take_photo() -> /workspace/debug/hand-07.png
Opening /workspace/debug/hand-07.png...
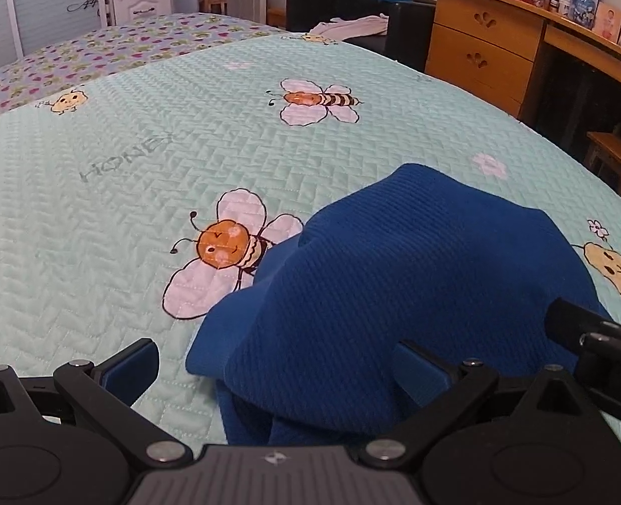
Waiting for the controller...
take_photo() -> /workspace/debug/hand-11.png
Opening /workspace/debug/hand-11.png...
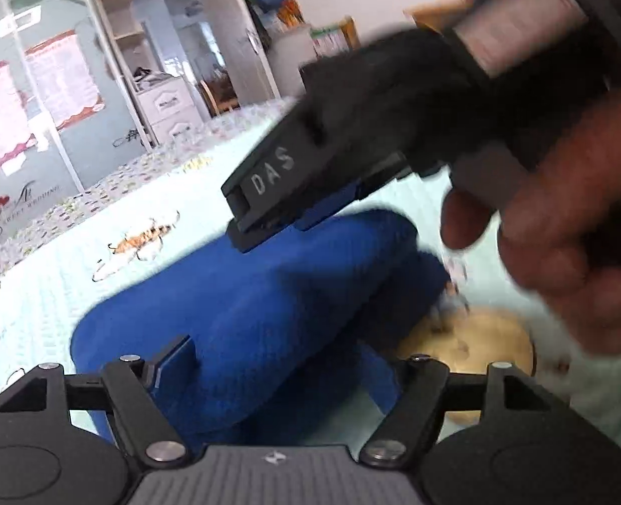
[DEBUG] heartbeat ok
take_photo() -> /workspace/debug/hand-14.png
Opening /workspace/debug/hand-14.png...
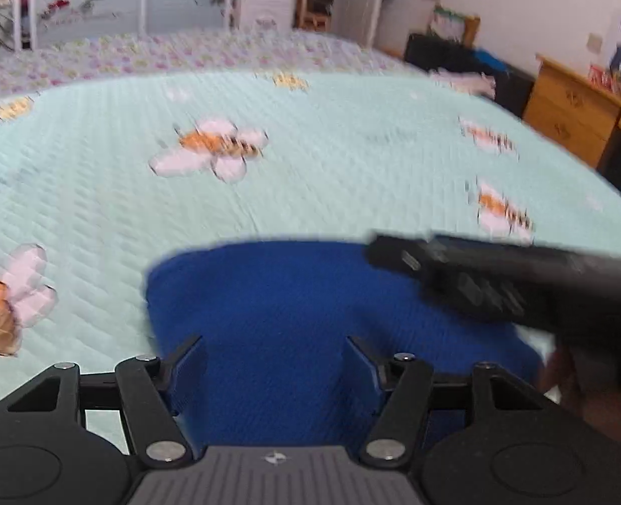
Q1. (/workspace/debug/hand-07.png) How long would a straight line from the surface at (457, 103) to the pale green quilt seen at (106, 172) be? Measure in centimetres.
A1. 52.9

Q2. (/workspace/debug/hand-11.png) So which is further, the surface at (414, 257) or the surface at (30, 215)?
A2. surface at (30, 215)

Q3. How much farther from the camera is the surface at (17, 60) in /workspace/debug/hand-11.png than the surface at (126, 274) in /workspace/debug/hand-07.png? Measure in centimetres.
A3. 130.8

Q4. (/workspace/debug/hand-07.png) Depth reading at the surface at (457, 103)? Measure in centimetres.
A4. 55.1

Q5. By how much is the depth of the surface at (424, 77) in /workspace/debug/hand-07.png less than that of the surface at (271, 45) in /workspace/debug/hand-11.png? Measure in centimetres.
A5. 208.1

